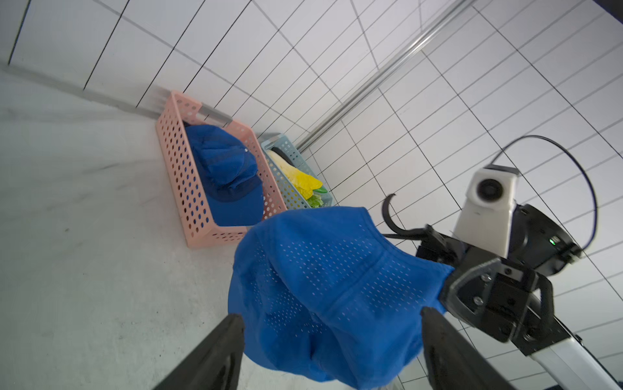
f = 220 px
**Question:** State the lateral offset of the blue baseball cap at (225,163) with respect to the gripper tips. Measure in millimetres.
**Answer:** 205 millimetres left

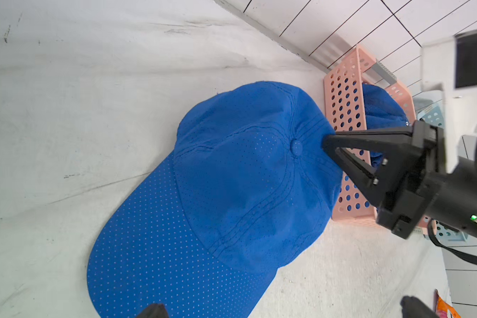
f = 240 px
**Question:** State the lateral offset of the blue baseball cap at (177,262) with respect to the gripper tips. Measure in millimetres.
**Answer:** 87 millimetres left

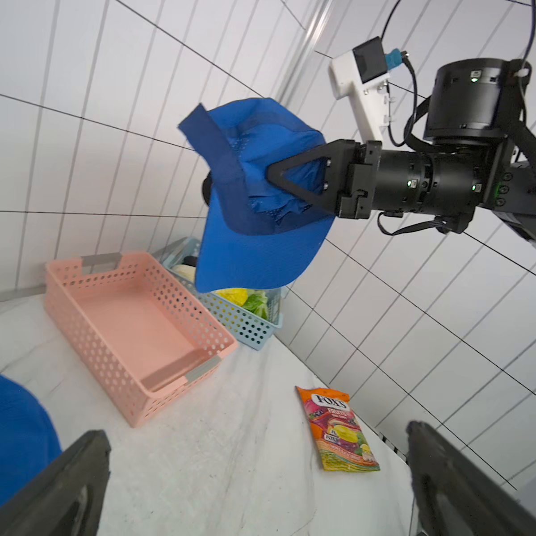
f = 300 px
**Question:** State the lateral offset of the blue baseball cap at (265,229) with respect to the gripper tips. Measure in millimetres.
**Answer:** 24 millimetres right

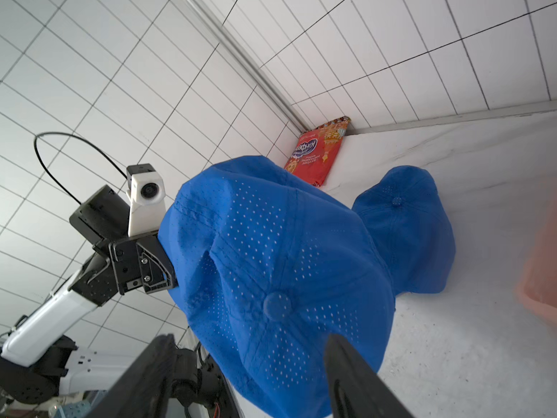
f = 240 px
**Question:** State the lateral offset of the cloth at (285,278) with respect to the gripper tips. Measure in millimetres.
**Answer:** 19 millimetres right

